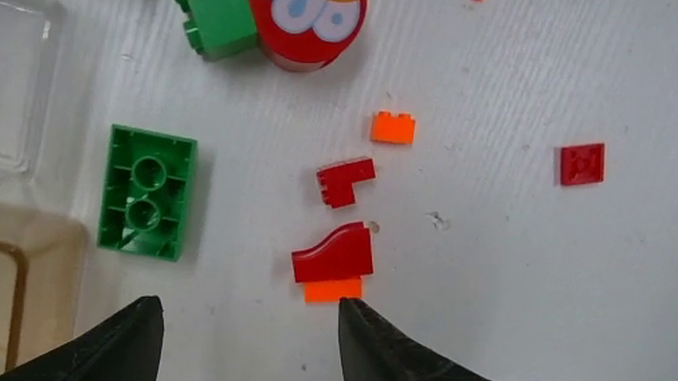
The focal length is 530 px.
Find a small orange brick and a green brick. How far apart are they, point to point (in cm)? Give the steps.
Small orange brick: pixel (391, 126), depth ≈ 20.7 cm
Green brick: pixel (148, 189), depth ≈ 19.9 cm
Difference across the image ≈ 9.7 cm
Depth difference = 20.7 − 19.9 = 0.8 cm
Distance = √(difference across the image² + depth difference²) = √(9.7² + 0.8²) = 9.7 cm
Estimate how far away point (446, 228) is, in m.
0.223
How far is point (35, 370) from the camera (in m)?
0.093
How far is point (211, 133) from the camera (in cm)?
21.4
